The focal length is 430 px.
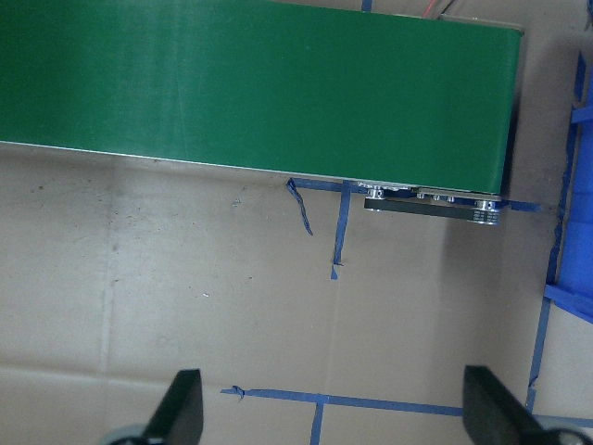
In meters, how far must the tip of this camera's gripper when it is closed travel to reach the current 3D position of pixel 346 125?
0.273

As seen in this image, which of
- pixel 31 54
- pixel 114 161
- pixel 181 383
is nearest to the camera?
pixel 181 383

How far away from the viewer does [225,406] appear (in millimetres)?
484

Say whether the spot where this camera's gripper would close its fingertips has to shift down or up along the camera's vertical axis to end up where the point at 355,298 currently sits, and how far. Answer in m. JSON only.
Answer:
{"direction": "down", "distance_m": 0.025}

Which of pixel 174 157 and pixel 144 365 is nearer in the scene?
pixel 174 157

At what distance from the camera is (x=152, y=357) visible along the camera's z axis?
47.8 centimetres

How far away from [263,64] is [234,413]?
372 millimetres

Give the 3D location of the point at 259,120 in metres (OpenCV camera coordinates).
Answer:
(-0.035, -0.092, 0.389)

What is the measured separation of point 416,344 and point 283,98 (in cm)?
29.9

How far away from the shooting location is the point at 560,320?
1.563 feet

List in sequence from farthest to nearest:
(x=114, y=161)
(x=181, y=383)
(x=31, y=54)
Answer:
(x=114, y=161), (x=31, y=54), (x=181, y=383)

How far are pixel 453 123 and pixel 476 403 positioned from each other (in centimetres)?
30.7

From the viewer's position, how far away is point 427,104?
389mm

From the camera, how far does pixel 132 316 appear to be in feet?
1.554

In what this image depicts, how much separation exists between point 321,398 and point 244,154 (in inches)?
11.21

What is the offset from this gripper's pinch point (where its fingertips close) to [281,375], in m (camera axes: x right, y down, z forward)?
(-0.031, 0.112, 0.320)

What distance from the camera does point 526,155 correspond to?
460 millimetres

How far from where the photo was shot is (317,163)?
391mm

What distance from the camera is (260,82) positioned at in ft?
1.268

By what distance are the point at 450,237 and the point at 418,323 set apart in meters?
0.100

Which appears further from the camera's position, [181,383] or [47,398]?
[47,398]

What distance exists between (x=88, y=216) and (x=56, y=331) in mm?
134

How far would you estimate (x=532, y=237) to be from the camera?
0.468m

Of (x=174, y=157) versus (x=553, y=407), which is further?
(x=553, y=407)

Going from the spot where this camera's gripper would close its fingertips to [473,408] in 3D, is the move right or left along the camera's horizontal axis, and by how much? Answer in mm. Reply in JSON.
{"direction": "right", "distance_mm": 44}

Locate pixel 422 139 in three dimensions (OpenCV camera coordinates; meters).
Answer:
(0.113, -0.075, 0.391)

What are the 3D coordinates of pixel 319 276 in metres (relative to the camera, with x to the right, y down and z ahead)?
(0.023, 0.059, 0.471)
